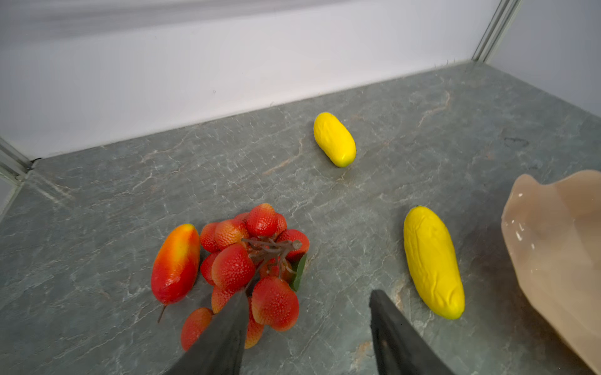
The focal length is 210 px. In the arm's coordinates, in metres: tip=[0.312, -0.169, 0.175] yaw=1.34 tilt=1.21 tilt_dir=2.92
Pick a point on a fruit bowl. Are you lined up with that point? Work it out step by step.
Fruit bowl: pixel (552, 215)
Going straight down, the gripper lands at: (304, 354)
Offset right in the picture ≈ 0.319 m
Offset up in the picture ≈ 0.127 m
Picture right, in the arm's axes = (cos(yaw), sin(yaw)) = (cos(1.34), sin(1.34)) = (0.229, 0.973)
Picture up, in the arm's axes = (-sin(yaw), cos(yaw)) = (-0.973, 0.229)
Move = offset right * picture right + offset up * picture up = 0.319 * (0.229, 0.973) + 0.127 * (-0.973, 0.229) = (-0.051, 0.339) m
New position = tip + move = (0.312, -0.169) + (-0.051, 0.339) = (0.261, 0.170) m
Distance to move = sqrt((-0.051)^2 + 0.339^2) = 0.343 m
Lined up (within 0.02 m)? 0.343 >= 0.02, so no
